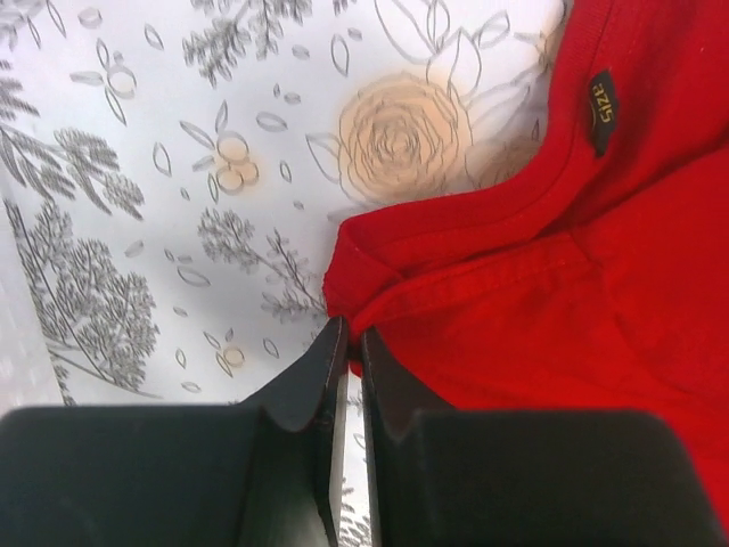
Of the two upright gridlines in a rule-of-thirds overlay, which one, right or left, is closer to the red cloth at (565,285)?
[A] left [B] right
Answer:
[B]
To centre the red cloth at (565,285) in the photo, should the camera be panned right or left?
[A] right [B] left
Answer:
[A]
